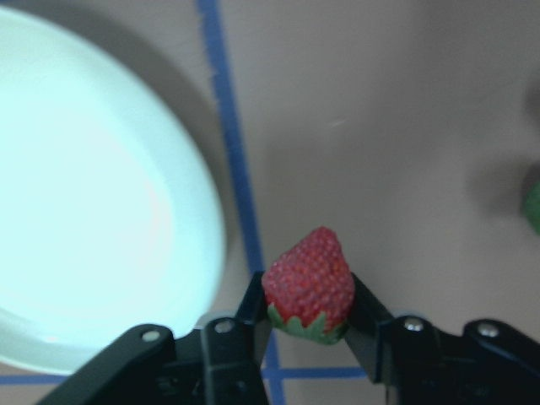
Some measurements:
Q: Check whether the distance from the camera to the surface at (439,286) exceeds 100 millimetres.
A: Yes.
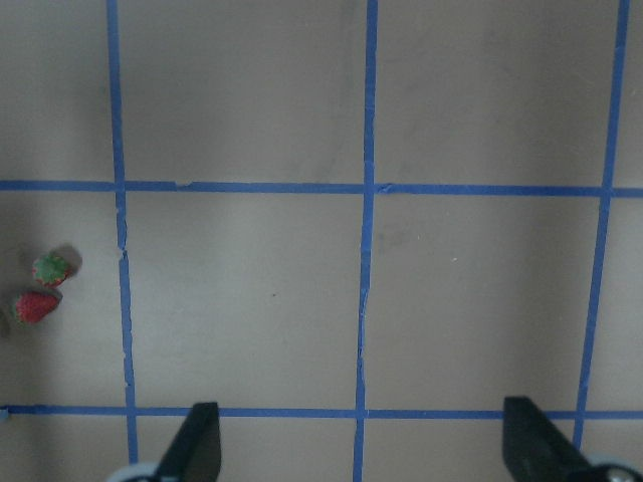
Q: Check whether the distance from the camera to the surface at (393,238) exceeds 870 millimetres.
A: No.
